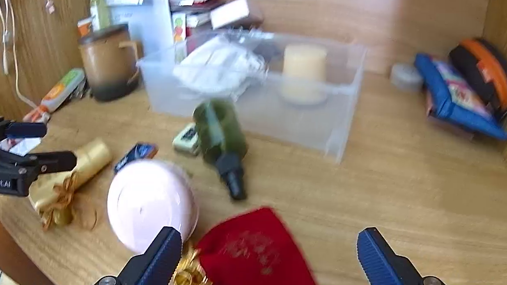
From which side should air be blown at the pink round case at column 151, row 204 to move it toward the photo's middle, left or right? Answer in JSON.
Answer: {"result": "left"}
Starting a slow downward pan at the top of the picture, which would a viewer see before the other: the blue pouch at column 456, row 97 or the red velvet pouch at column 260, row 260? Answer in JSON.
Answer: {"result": "the blue pouch"}
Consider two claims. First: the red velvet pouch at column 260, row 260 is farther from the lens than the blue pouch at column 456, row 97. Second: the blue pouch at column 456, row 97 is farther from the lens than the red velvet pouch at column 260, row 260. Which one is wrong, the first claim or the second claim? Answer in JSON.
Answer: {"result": "the first claim"}
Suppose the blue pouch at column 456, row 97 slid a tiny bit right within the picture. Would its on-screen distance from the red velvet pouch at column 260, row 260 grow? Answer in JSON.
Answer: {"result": "yes"}
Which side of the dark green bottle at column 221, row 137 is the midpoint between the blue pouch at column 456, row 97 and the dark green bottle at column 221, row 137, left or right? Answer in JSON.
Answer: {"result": "right"}
